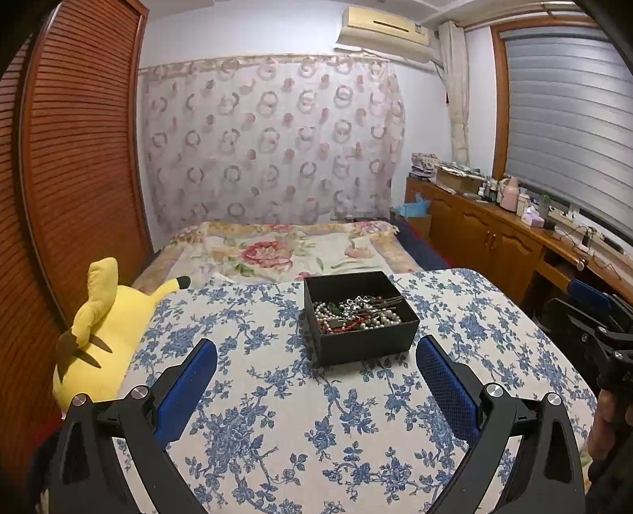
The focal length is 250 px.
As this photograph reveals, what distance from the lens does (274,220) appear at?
2192 millimetres

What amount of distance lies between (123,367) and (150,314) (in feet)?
0.544

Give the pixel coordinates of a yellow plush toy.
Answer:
(103,330)

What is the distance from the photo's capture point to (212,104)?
1.633 meters

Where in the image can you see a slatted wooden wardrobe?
(76,156)

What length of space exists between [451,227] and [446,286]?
4.828 ft

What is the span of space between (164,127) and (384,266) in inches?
79.79

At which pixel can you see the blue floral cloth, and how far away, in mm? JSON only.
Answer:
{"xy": [277, 438], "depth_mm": 198}

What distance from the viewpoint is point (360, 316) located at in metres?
0.348

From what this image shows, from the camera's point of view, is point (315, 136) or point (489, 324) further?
point (315, 136)

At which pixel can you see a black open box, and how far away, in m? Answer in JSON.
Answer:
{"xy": [370, 342], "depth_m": 0.280}

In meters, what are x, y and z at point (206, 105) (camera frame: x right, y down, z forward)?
(-0.903, -1.267, 1.622)

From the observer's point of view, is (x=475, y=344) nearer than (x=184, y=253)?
Yes

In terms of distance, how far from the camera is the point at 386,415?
222mm

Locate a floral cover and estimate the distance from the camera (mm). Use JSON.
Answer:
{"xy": [277, 249], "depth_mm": 1230}

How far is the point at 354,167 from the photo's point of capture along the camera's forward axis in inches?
82.73

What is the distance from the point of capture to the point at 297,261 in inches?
44.42

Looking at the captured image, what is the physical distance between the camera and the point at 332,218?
229.2 centimetres

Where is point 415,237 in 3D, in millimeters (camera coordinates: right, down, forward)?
(587, -121, 1388)

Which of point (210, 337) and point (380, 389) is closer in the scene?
point (380, 389)

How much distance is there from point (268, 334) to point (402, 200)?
7.552 ft

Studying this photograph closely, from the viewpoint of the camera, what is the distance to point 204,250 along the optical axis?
114.5cm
